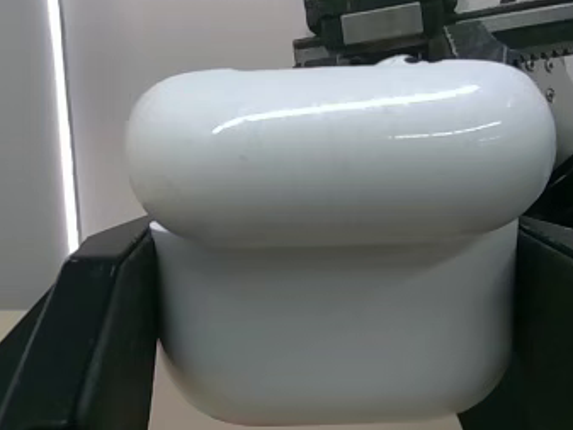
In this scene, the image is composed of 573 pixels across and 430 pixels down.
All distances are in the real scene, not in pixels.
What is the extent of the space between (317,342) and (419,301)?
1.5 centimetres

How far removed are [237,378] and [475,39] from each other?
0.324ft

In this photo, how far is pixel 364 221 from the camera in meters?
0.08

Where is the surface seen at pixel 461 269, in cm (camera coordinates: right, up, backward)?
(2.3, -0.7, -8.9)

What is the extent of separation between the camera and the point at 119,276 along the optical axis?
80 mm

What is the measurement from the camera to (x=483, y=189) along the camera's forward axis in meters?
0.08

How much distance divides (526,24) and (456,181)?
9.3cm

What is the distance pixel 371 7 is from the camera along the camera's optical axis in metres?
0.17

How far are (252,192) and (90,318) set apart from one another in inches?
0.89

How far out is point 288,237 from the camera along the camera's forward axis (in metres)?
0.08

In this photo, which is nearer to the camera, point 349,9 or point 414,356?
point 414,356

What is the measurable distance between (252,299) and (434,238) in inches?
1.00

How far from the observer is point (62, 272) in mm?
79

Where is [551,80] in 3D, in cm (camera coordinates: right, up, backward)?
(11.1, 5.7, -28.3)

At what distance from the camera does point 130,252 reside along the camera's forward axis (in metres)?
0.09

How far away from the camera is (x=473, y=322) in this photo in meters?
0.09

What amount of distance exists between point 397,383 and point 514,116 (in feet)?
0.13

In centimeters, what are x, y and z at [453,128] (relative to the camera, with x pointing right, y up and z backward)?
(1.8, 1.0, -7.5)

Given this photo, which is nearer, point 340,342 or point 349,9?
point 340,342

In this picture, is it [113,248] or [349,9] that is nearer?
[113,248]

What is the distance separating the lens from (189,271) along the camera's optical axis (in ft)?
0.30
